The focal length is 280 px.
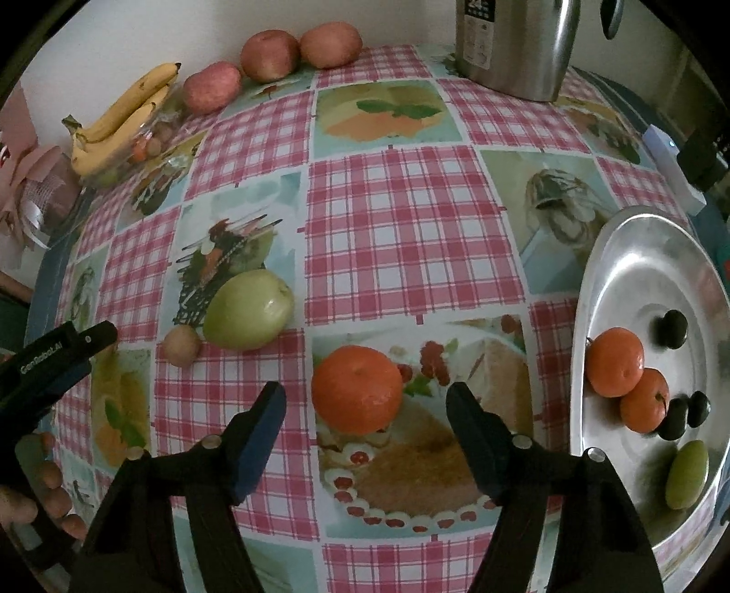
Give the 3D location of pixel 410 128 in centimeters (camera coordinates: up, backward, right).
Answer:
(14.0, -17.7, 3.6)

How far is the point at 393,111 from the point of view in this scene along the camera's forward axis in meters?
0.18

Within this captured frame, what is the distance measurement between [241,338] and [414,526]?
0.13 m

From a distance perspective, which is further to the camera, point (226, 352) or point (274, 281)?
point (226, 352)

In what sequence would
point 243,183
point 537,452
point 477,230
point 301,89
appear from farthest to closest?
point 301,89, point 243,183, point 477,230, point 537,452

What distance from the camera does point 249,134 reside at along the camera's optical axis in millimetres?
204

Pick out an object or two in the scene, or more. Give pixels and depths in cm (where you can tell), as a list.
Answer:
- metal plate (607,274)
- green apple (249,308): 12.1 cm

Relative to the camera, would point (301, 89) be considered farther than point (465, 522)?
Yes

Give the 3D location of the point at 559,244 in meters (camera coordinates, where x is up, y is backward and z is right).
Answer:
(0.042, -0.137, 0.120)

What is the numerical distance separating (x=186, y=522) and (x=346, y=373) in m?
0.16

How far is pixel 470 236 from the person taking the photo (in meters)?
0.15

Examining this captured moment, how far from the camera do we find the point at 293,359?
0.14 m

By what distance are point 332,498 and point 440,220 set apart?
0.16 metres

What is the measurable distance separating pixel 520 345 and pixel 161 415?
22.5 centimetres

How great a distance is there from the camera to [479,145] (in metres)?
0.17

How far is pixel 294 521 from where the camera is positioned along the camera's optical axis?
11.8cm

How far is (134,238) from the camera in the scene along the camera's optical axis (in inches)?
7.80

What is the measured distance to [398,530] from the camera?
0.11 meters
